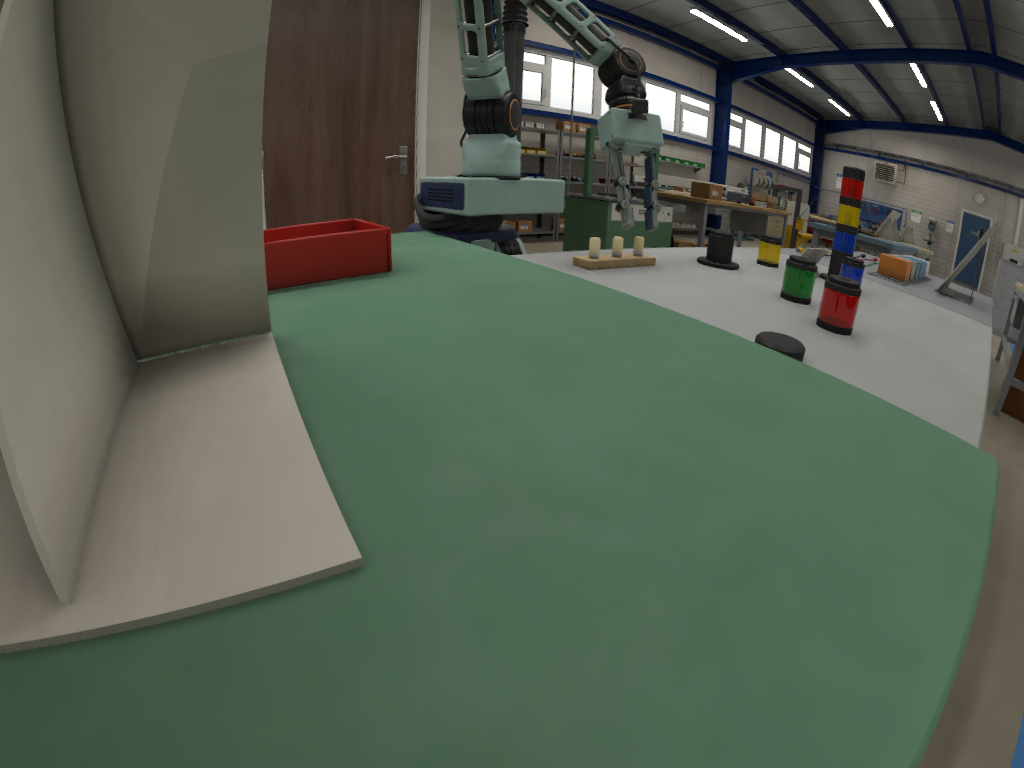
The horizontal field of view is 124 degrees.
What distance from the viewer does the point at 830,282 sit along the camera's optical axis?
0.47m

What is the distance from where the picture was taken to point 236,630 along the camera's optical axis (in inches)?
3.30

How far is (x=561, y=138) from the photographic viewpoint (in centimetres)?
565.9

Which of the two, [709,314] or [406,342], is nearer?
[406,342]

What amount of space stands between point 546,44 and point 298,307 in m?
6.88

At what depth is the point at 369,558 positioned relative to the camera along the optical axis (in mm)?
110

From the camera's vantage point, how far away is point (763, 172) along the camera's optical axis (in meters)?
9.29

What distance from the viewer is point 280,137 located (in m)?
1.82

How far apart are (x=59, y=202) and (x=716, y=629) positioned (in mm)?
238

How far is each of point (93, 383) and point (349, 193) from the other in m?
2.30

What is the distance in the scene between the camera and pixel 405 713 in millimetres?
73

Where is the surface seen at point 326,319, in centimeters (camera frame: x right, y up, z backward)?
(-11.7, 4.1, -28.0)

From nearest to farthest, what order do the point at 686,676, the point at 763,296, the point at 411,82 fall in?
the point at 686,676
the point at 763,296
the point at 411,82

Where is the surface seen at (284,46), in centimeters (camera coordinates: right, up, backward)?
(-106.1, 157.4, -162.9)

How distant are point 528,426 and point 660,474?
0.169 ft

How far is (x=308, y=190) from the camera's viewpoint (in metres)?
2.01

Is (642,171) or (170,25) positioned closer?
(170,25)

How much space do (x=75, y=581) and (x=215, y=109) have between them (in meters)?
0.17

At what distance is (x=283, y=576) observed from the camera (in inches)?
3.84

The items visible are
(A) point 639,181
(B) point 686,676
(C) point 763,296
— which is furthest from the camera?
(A) point 639,181

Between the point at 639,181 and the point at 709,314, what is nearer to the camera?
the point at 709,314

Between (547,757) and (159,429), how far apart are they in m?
0.17

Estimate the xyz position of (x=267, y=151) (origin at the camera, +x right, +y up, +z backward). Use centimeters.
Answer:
(-114.2, 108.6, -181.8)
